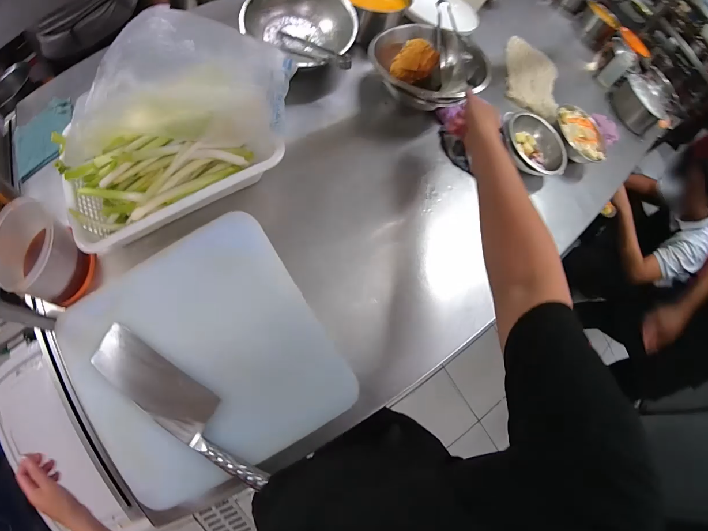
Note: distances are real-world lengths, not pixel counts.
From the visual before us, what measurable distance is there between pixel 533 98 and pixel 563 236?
0.40m

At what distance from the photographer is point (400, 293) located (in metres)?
0.61

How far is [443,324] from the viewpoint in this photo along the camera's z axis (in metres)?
0.61

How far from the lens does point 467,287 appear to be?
0.63m

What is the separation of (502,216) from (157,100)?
0.52 metres

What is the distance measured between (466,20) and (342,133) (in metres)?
0.53

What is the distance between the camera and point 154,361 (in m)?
0.45

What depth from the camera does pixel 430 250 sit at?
25.01 inches

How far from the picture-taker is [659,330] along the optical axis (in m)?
0.63

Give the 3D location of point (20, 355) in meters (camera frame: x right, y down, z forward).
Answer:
(-0.801, 0.235, 0.549)

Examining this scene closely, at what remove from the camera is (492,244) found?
0.42m

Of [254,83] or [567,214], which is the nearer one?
[254,83]

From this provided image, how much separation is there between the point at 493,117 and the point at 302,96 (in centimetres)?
41.2

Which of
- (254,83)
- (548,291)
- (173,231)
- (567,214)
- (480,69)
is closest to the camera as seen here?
(548,291)

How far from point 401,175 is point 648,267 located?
1172mm

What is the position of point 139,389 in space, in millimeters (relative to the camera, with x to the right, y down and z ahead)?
(-311, 186, 429)

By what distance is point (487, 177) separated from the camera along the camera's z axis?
17.41 inches

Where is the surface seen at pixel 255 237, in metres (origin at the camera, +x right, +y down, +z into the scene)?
(-0.147, -0.042, 0.514)

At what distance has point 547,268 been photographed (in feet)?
1.15

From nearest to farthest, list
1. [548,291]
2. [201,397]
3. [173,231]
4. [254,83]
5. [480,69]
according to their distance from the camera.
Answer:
[548,291] < [201,397] < [254,83] < [173,231] < [480,69]

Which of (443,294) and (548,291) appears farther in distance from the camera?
(443,294)

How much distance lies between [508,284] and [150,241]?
558 mm
